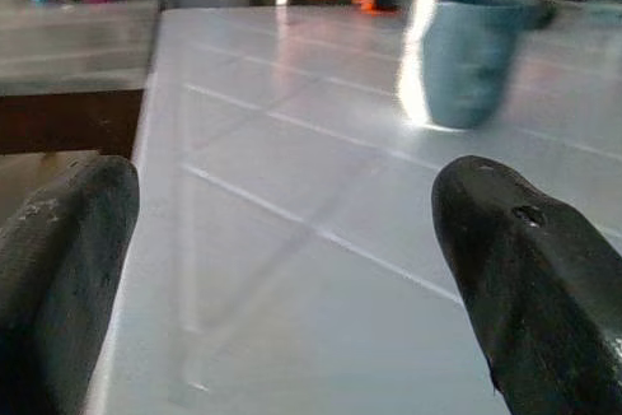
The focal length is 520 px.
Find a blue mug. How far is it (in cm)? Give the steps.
Position in the image: (462, 35)
Opposite edges: (405, 50), (512, 65)
Span in the image = sqrt((512 - 405)^2 + (65 - 50)^2) = 108 px
True span ≈ 7.1 cm
Distance from the camera = focal length * true span / span in the image = 520 * 7.1 / 108 = 34.2 cm
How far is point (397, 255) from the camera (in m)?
0.243
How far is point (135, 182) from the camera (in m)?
0.103
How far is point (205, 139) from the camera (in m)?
0.366
